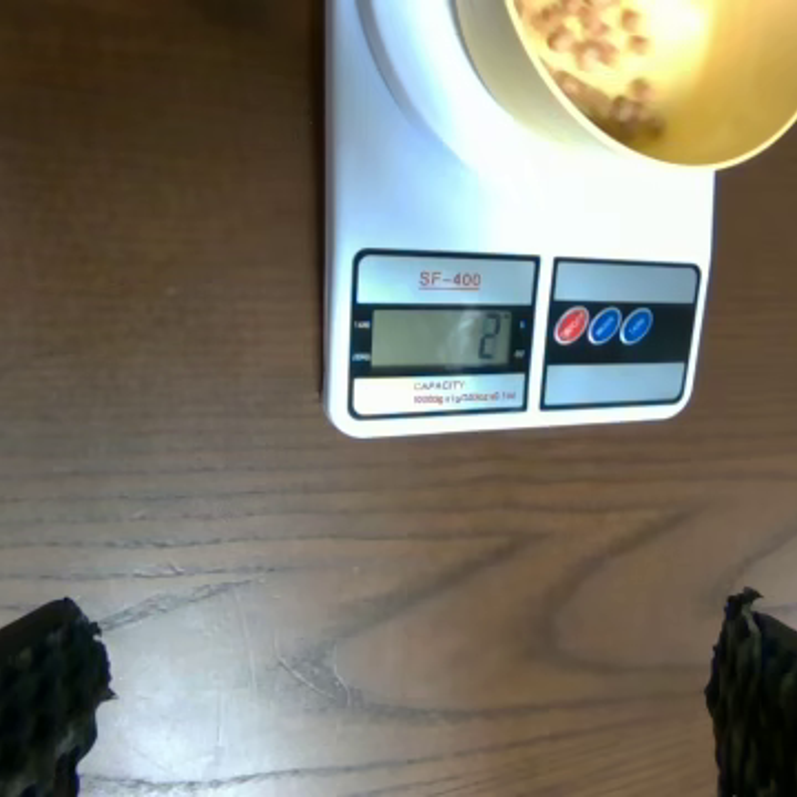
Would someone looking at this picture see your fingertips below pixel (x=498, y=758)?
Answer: No.
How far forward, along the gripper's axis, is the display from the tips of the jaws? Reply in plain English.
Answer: 155 mm in the pointing direction.
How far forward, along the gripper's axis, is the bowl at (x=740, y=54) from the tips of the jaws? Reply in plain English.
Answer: That'd be 185 mm.
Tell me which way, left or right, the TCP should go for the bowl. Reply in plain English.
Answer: I'm going with right.
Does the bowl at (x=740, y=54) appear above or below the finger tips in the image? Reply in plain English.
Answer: The bowl at (x=740, y=54) appears above the finger tips in the image.
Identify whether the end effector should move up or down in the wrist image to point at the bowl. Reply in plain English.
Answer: The gripper should go up.
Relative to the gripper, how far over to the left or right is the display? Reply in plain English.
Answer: I'd say 9 mm to the right.
